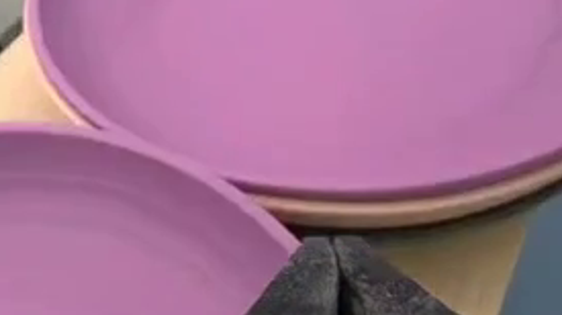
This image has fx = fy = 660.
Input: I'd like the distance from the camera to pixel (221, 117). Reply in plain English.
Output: Estimated at 181 mm.
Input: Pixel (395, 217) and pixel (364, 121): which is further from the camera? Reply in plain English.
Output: Pixel (364, 121) is further.
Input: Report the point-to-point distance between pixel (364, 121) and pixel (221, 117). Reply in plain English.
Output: Roughly 39 mm in a straight line.
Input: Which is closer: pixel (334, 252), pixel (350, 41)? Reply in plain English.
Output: Should be pixel (334, 252).
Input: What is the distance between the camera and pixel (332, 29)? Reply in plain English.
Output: Around 201 mm.
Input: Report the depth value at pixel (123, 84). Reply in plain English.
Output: Depth: 184 mm.
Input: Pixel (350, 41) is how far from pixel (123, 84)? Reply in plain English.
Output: About 67 mm, straight-line.
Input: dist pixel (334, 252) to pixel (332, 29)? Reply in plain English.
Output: Roughly 115 mm.
